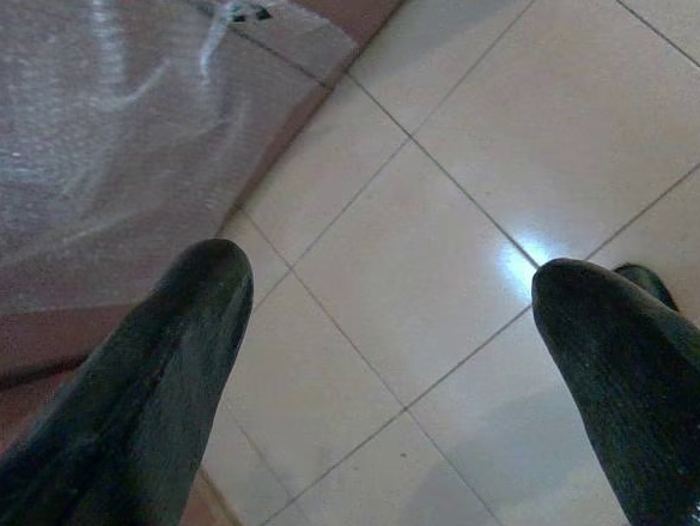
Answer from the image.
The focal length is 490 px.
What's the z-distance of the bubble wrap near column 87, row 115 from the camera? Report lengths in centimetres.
38.4 cm.
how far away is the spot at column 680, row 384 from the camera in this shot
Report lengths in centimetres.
Roughly 6.2 cm.
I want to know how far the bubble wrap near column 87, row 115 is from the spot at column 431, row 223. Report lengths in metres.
It comes to 0.461 m.
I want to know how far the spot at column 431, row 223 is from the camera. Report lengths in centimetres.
It's roughly 70.8 cm from the lens.
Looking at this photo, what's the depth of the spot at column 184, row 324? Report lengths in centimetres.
Roughly 7.3 cm from the viewpoint.
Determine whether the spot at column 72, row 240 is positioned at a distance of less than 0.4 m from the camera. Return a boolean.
false
